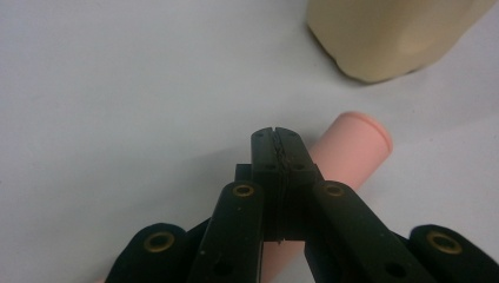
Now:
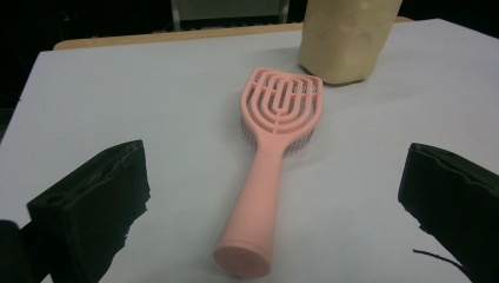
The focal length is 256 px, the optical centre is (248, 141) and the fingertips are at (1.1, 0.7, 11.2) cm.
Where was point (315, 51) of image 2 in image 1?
[341, 19]
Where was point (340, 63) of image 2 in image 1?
[390, 51]
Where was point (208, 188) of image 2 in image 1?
out of view
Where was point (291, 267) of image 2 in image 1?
out of view
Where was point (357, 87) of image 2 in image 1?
[408, 82]
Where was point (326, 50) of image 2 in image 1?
[364, 24]
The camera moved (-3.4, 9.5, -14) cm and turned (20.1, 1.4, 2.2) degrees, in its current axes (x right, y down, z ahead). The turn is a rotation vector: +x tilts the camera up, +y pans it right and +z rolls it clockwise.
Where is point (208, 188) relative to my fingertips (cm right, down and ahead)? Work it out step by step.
Match in image 1: out of view, so can't triangulate
Estimated depth ≈ 19.5 cm
Right of the camera = (x − centre x) × depth ÷ focal length = (208 − 248) × 19.5 ÷ 256 = -3.0 cm
Down from the camera = (y − centre y) × depth ÷ focal length = (188 − 141) × 19.5 ÷ 256 = 3.6 cm
Offset = (right, down, depth) − fingertips = (-3.0, 3.6, 19.5) − (1.1, 0.7, 11.2) = (-4.1, 2.9, 8.3) cm
Between the fingers? no
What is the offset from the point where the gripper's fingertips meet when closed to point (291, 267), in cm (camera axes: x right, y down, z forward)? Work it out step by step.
Match in image 1: out of view, so can't triangulate
Estimated depth ≈ 15.5 cm
Right of the camera = (x − centre x) × depth ÷ focal length = (291 − 248) × 15.5 ÷ 256 = 2.6 cm
Down from the camera = (y − centre y) × depth ÷ focal length = (267 − 141) × 15.5 ÷ 256 = 7.6 cm
Offset = (right, down, depth) − fingertips = (2.6, 7.6, 15.5) − (1.1, 0.7, 11.2) = (1.5, 6.9, 4.3) cm
Between the fingers? no
